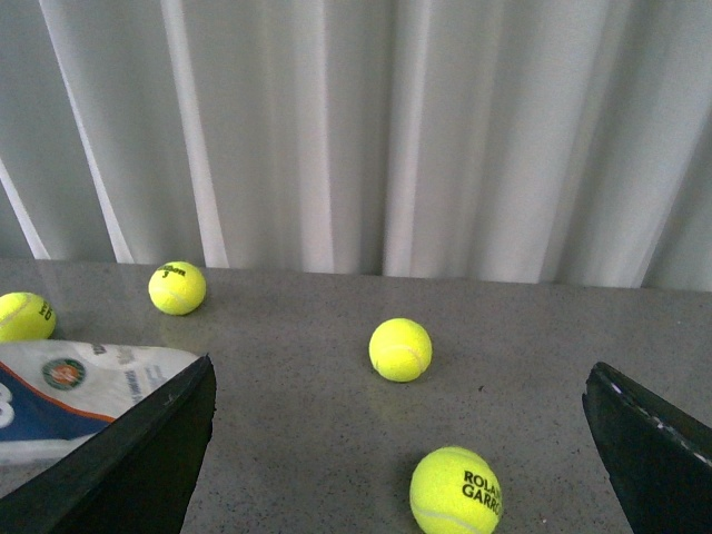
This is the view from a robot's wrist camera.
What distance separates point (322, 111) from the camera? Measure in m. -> About 0.550 meters
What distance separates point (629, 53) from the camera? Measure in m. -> About 0.538 meters
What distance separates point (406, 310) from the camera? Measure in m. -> About 0.609 meters
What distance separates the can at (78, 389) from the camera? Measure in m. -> About 0.330 meters
